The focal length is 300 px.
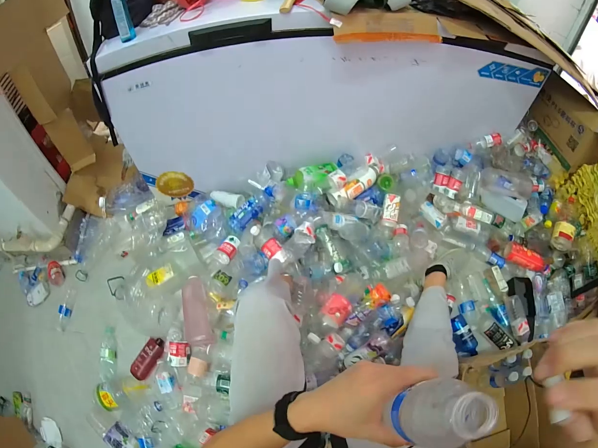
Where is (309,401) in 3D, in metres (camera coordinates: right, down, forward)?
(0.006, 0.199, 0.293)

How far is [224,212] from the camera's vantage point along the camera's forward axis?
3.931ft

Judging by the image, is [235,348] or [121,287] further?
[121,287]

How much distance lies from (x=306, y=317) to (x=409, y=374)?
0.695m

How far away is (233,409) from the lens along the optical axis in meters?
0.507

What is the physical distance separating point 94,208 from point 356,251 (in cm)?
134.7

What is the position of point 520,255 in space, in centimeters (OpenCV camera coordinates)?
(93.9, 13.1, 101.3)

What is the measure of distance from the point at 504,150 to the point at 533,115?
0.350 m

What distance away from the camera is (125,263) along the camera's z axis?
1150 millimetres

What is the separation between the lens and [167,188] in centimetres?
120.1

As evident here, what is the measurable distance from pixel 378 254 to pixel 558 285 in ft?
3.021

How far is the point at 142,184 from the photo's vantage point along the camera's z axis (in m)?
1.272

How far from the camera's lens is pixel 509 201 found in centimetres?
109.3

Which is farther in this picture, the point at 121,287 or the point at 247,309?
the point at 121,287

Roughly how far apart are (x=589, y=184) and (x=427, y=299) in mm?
1039

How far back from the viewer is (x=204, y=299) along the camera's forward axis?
3.340 feet

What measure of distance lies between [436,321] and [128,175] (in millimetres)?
1604

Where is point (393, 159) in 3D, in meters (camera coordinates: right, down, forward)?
(0.408, -0.285, 1.233)

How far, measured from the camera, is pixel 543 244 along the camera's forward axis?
3.096 ft

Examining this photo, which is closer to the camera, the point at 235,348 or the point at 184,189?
the point at 235,348

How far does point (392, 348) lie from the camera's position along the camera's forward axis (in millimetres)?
878
